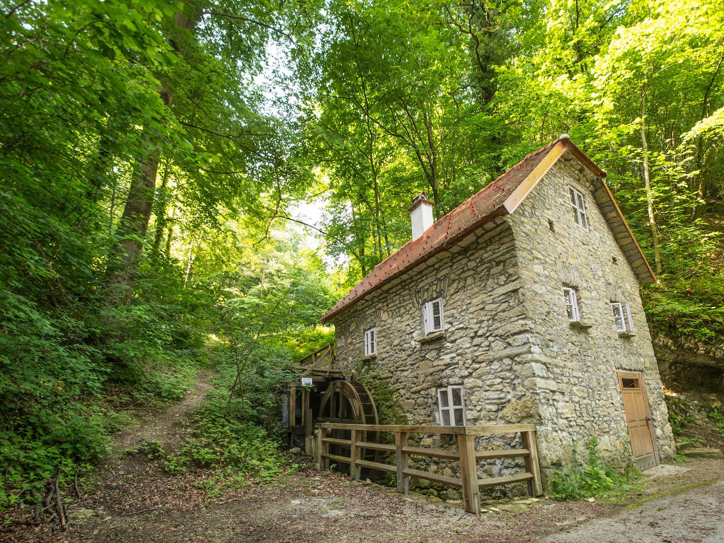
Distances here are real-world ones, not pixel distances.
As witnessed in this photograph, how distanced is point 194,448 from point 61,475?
7.45 ft

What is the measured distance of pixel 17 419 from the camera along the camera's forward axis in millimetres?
4576

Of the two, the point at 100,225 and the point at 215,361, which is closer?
the point at 100,225

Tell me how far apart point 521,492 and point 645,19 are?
14.9m

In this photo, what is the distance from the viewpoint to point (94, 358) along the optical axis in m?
6.47

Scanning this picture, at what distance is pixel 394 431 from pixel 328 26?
458 inches

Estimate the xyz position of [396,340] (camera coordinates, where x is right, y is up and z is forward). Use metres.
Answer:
(0.85, -1.75, 8.81)

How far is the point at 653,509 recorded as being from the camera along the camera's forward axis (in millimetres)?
4575

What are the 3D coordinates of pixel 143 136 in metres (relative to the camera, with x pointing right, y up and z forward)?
(-2.97, 1.83, 4.58)

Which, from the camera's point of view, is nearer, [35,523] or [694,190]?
[35,523]

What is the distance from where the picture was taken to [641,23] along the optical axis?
11.2 meters

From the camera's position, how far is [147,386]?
27.7 ft

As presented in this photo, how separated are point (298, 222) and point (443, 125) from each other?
851cm

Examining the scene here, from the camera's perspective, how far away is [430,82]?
12248 millimetres

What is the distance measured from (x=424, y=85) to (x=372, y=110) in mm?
2174

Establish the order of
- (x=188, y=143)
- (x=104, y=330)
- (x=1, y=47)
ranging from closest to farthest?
(x=1, y=47)
(x=188, y=143)
(x=104, y=330)

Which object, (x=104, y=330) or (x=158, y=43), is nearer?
(x=158, y=43)

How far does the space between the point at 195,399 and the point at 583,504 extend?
8773mm

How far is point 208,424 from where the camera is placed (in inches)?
296

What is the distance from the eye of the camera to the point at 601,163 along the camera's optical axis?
12871 mm

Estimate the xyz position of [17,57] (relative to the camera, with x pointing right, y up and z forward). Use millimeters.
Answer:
(-2616, 1622, 2523)

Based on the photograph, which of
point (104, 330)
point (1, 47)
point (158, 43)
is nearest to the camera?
point (1, 47)

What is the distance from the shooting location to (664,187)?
37.5 ft
